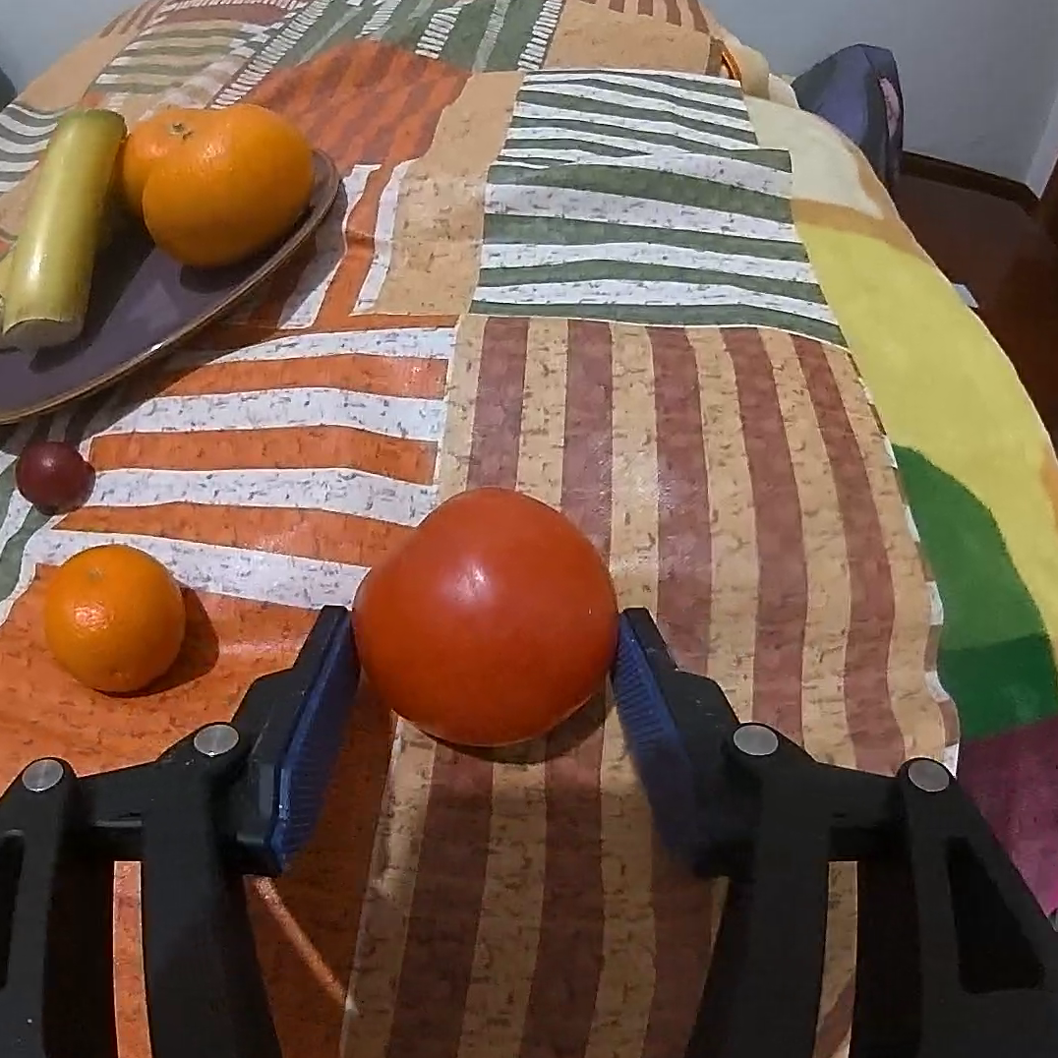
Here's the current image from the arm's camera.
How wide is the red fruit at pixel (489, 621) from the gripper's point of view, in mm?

Roughly 46 millimeters.

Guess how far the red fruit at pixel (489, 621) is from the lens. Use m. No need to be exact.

0.09 meters, roughly.

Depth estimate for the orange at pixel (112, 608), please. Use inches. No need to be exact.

Roughly 4 inches.

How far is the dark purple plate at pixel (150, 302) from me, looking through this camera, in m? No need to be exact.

0.21 meters.

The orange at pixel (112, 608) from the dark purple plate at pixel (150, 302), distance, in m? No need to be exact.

0.15 meters

